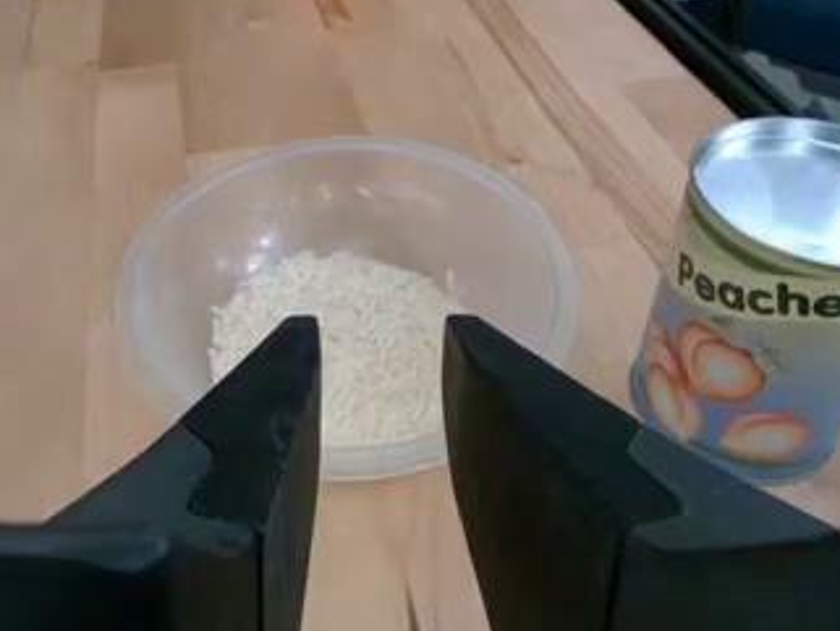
Looking at the gripper, is the can located at (817, 229) off to its left or its right?
=> Right.
